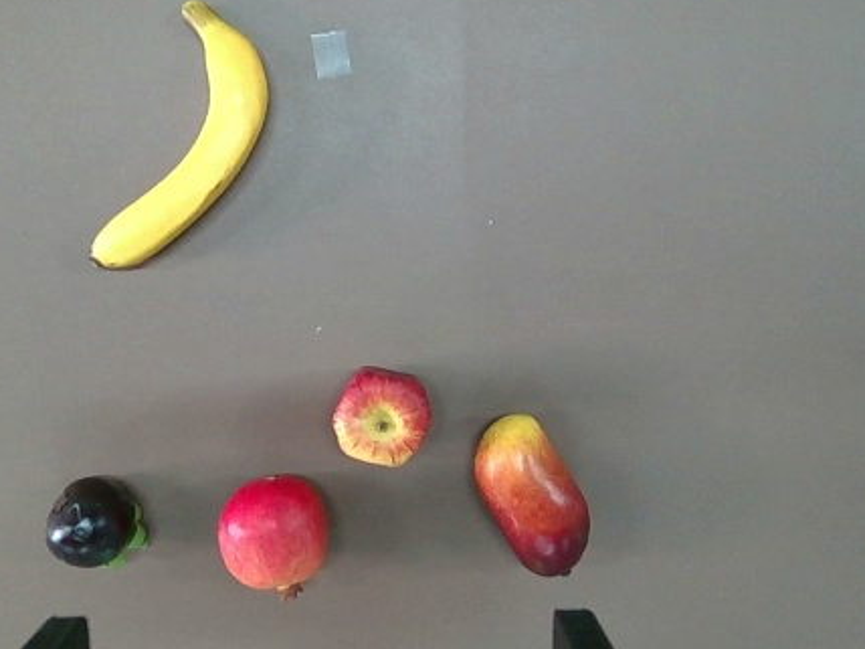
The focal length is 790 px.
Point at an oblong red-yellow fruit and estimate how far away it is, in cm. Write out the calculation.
Pixel: (528, 488)
Edge pixels: (491, 423), (573, 567)
Size in the image = sqrt((573 - 491)^2 + (567 - 423)^2) = 166 px
Physical size: about 11.5 cm
Depth = focal length * physical size / size in the image = 790 * 11.5 / 166 = 54.7 cm
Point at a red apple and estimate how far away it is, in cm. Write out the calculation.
Pixel: (380, 415)
Edge pixels: (371, 461), (393, 370)
Size in the image = sqrt((393 - 371)^2 + (461 - 370)^2) = 94 px
Physical size: about 6.2 cm
Depth = focal length * physical size / size in the image = 790 * 6.2 / 94 = 52.1 cm
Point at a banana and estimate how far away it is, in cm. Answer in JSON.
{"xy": [148, 225], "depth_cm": 52.6}
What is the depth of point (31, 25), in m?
0.54
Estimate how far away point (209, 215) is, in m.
0.56
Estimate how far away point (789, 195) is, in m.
0.56
